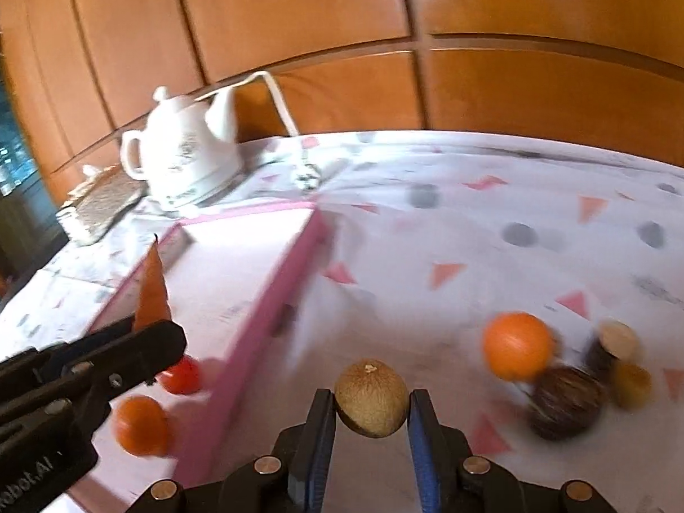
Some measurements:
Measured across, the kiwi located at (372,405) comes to 2.8 centimeters.
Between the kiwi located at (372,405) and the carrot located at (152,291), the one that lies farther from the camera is the carrot.
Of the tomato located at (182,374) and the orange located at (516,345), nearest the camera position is the orange.
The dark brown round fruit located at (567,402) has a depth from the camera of 14.9 centimeters.
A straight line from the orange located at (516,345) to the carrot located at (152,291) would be 18.0 centimeters long.
